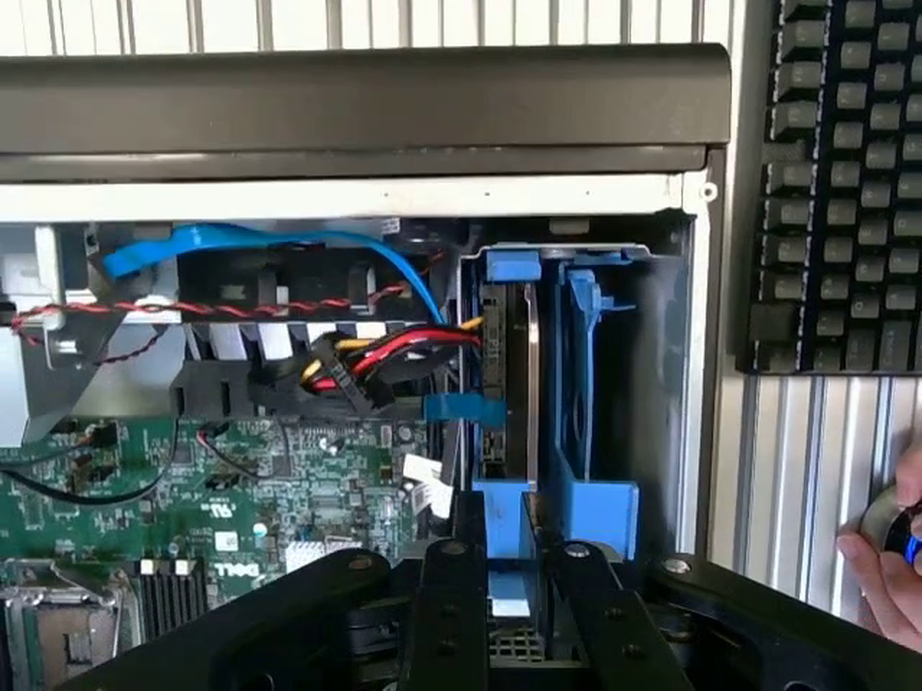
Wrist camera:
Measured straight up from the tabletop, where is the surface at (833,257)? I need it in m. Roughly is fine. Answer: 0.04 metres.
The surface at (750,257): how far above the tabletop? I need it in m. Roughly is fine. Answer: 0.02 metres.
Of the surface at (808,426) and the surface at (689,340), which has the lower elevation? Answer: The surface at (808,426).
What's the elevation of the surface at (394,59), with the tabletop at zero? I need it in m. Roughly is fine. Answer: 0.17 metres.
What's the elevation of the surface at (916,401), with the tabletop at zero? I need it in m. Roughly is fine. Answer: 0.00 metres.
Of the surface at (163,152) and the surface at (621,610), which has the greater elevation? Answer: The surface at (621,610).
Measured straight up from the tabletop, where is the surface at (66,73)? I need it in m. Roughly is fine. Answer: 0.17 metres.
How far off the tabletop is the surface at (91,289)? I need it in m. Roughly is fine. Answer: 0.14 metres.
